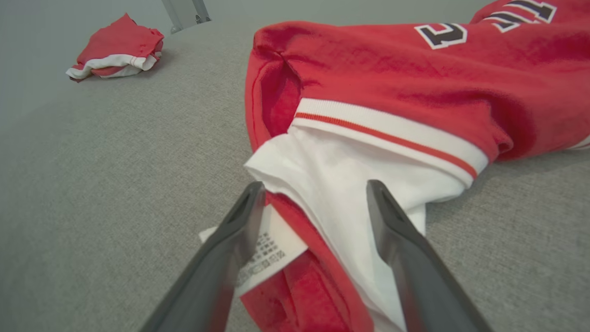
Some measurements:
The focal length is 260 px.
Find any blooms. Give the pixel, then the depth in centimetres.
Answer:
No blooms in view, so I can't say.
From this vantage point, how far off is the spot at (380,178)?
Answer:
Somewhere near 12.5 centimeters.
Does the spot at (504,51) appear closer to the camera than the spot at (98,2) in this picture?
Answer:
yep
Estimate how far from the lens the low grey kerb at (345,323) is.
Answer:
I don't see the low grey kerb anywhere in the frame.
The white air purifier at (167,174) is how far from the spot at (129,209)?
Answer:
I can't answer that: there isn't a white air purifier in the photo.
